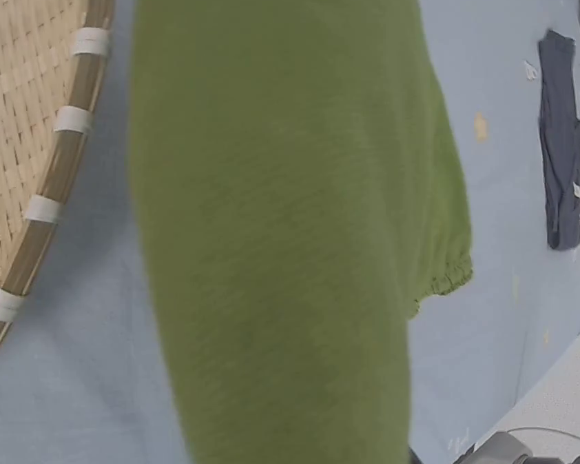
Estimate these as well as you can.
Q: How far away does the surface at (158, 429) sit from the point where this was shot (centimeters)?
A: 19.2 cm
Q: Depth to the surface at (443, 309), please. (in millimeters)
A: 345 mm
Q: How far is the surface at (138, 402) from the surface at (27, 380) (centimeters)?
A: 6.1 cm
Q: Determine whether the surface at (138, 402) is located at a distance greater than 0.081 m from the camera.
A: Yes
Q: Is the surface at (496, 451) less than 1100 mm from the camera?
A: Yes
